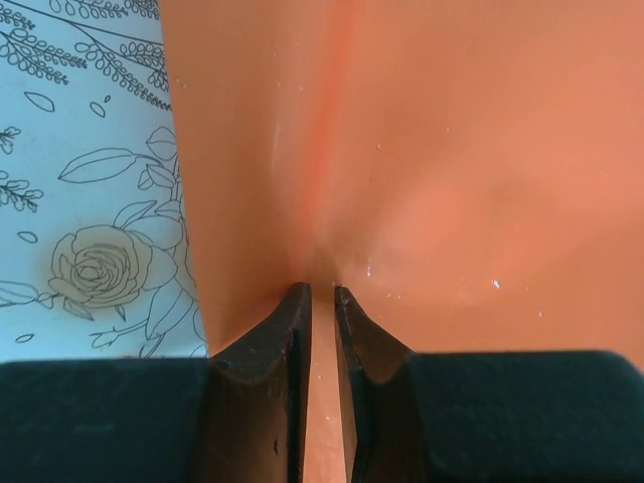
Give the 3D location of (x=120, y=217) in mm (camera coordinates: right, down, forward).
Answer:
(-59, -7, 118)

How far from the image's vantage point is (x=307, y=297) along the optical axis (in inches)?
5.32

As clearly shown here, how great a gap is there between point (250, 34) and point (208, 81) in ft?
0.065

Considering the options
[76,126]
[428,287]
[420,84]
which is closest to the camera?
[76,126]

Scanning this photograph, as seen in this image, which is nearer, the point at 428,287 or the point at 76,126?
the point at 76,126

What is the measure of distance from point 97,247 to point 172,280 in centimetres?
2.4

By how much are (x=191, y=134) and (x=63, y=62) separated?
3.7 centimetres

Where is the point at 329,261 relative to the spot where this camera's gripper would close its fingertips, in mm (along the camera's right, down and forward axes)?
(3, -12, 1)

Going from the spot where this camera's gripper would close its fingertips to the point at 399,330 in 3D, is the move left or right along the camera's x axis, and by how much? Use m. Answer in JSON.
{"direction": "right", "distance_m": 0.033}

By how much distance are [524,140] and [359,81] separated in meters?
0.068

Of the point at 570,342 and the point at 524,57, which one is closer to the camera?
the point at 524,57

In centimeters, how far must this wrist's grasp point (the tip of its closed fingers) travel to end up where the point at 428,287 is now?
4.5

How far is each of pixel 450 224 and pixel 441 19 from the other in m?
0.073

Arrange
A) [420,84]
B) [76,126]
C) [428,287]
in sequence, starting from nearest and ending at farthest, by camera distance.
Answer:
[76,126]
[420,84]
[428,287]

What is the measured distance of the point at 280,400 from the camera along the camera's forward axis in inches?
2.44

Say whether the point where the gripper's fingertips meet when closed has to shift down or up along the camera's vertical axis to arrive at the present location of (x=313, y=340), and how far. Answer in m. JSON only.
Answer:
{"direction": "down", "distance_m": 0.020}

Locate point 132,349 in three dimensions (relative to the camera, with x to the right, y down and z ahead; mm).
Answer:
(-60, 35, 127)

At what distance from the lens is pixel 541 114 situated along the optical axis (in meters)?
0.149

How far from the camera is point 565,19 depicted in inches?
5.57

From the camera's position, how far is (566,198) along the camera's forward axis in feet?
0.527

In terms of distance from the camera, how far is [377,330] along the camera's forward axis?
96 millimetres

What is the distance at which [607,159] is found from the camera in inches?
6.22

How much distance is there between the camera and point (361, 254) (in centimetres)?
15.3

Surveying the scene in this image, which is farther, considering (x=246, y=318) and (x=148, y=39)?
(x=246, y=318)

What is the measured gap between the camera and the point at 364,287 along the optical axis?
0.157m

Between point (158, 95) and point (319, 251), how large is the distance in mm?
75

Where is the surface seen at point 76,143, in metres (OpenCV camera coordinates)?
(-0.067, -0.028, 0.109)
